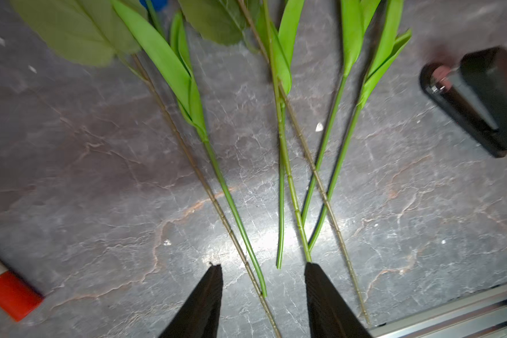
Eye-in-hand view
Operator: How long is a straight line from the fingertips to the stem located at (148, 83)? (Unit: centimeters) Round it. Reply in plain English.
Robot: The Euclidean distance from the gripper fingertips to the stem located at (148, 83) is 18 centimeters.
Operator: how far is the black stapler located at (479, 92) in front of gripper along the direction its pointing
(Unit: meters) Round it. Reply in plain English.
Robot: Counting only the direction the gripper points, the black stapler located at (479, 92) is ahead of the jaw tips by 0.14 meters.
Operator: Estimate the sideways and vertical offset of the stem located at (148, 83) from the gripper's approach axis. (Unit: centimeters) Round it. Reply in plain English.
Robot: To center the stem located at (148, 83) on the tool axis, the gripper moves 11 centimeters left and 7 centimeters up.
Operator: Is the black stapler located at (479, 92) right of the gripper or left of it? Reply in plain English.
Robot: With the gripper as reference, the black stapler located at (479, 92) sits to the right.
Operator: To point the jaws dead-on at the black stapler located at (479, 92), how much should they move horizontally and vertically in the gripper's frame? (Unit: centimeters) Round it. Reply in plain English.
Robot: The alignment correction needed for the black stapler located at (479, 92) in the end effector's frame is 22 centimeters right and 6 centimeters up.
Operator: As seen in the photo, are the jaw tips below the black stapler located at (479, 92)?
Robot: Yes.
